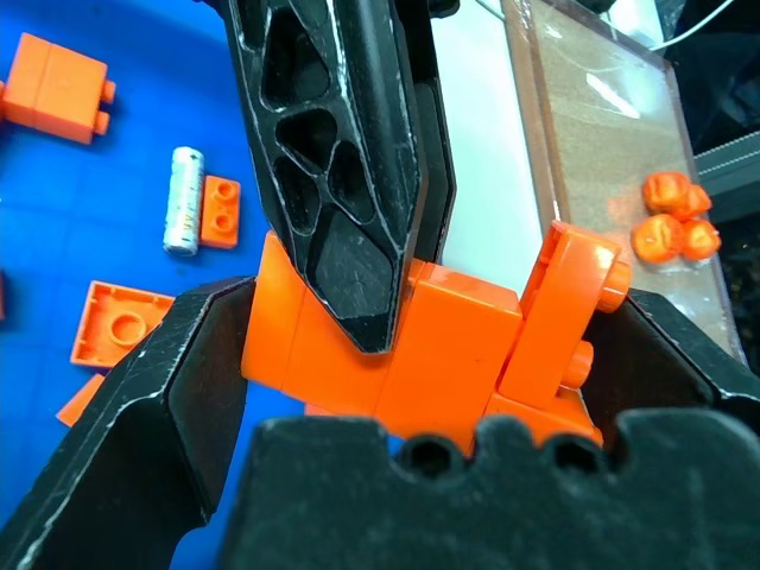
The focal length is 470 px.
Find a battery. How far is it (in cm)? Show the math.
Location: (185, 184)
Endpoints: (169, 200), (201, 202)
Span in the image = sqrt((201 - 169)**2 + (202 - 200)**2) = 32 px
Physical span ~ 1.3 cm
Distance from the camera = focal length * physical span / span in the image = 470 * 1.3 / 32 = 19.1 cm
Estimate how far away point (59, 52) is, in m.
0.18
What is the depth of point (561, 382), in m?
0.08
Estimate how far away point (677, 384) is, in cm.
6.6
